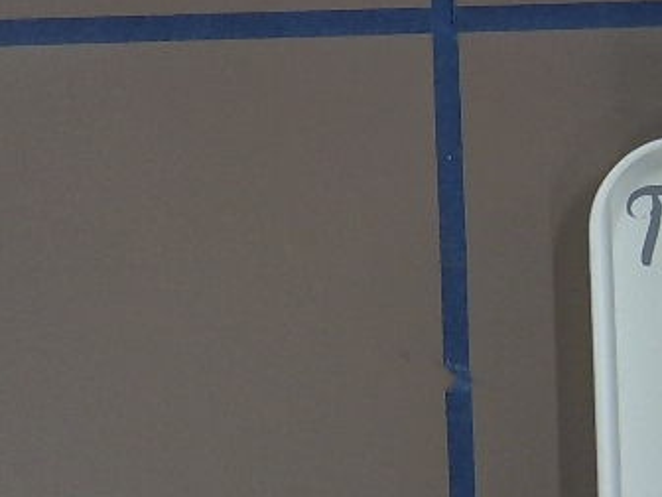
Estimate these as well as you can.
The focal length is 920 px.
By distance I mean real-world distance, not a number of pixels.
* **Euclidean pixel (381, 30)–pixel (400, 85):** 0.9 inches
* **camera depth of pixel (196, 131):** 13.6 inches
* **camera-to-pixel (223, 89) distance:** 13.6 inches
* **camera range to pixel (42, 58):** 13.6 inches
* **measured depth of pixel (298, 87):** 13.6 inches
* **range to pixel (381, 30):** 13.5 inches
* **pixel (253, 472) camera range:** 13.8 inches
